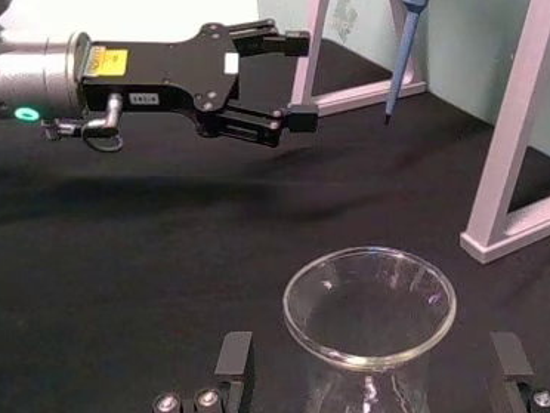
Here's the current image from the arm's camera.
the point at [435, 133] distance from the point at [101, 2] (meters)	0.707
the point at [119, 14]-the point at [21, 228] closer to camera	point at [21, 228]
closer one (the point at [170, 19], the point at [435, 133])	point at [435, 133]
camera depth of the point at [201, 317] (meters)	0.369
